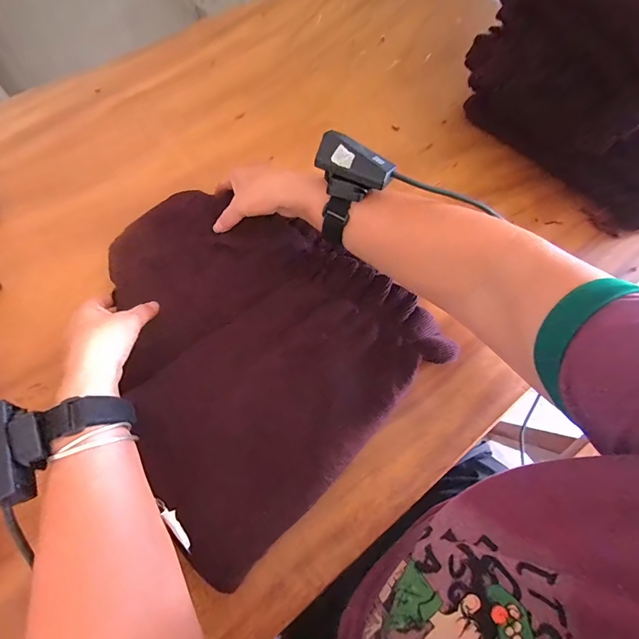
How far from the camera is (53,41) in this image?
169.5 cm

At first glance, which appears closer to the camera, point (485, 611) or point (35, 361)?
point (485, 611)

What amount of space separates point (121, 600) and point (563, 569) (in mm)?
266

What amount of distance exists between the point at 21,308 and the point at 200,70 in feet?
1.412

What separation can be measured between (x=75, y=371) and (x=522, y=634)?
1.147 feet

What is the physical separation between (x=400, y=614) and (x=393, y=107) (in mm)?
591

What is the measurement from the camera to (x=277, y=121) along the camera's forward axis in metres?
0.528

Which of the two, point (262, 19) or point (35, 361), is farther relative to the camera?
point (262, 19)

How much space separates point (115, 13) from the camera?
1.603 m

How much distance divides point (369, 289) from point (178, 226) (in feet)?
0.783

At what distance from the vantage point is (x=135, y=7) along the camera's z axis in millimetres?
1563

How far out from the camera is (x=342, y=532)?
1.032 feet

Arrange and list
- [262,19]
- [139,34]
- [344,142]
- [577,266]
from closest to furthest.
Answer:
[577,266] < [344,142] < [262,19] < [139,34]

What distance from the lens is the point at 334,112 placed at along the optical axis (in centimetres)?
51.5

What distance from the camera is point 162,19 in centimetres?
156.3

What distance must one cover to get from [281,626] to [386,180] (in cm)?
37.7

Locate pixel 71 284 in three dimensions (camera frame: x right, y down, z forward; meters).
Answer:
(-0.303, -0.043, 0.430)

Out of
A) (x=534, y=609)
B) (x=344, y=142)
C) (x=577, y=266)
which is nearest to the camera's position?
(x=534, y=609)

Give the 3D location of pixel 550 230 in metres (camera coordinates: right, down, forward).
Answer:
(0.279, -0.108, 0.428)

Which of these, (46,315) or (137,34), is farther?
(137,34)

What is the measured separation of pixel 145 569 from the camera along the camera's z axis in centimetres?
22.9

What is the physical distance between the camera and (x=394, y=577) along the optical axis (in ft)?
1.083

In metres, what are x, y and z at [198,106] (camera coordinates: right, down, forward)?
(-0.182, -0.322, 0.532)
